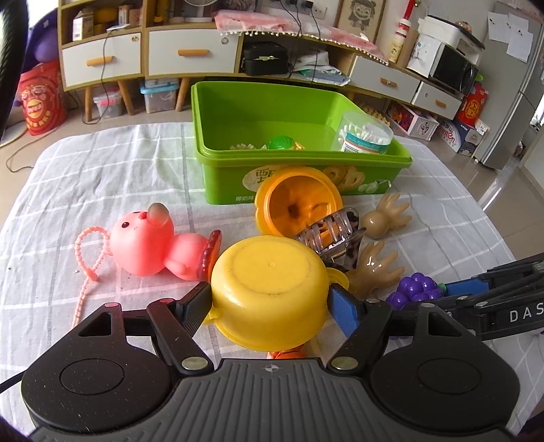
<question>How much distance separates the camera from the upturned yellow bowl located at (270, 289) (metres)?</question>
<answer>0.124 m</answer>
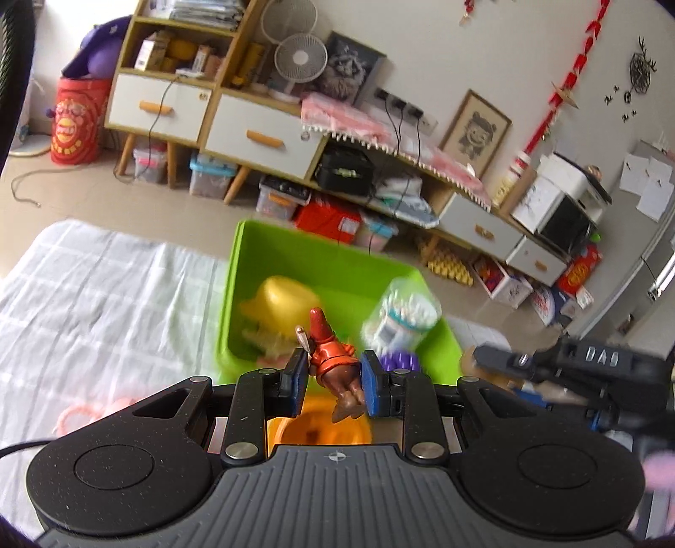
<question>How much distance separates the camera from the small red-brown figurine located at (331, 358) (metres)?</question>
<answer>0.144 m</answer>
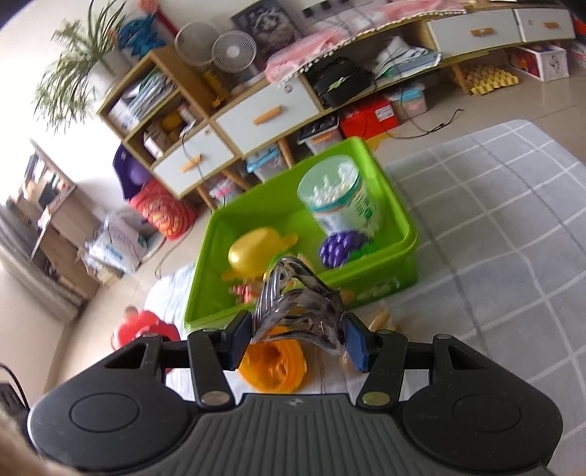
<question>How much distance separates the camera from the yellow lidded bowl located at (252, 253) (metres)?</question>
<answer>0.319 m</answer>
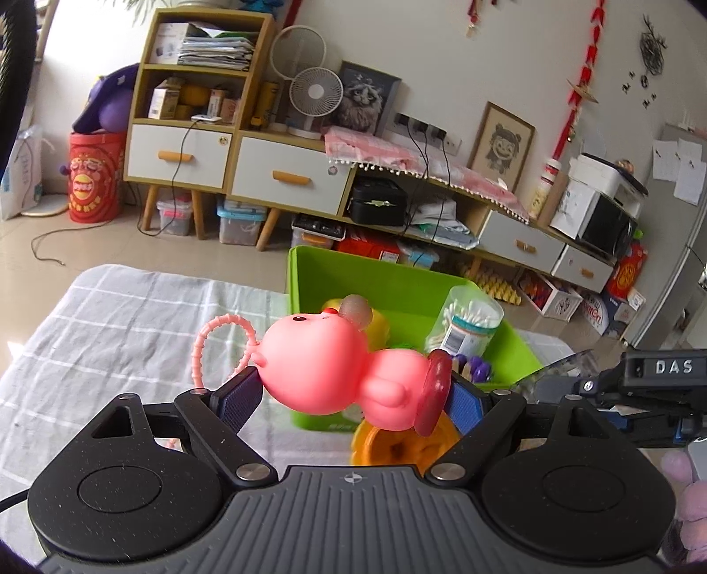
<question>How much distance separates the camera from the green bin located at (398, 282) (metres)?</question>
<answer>0.409 m</answer>
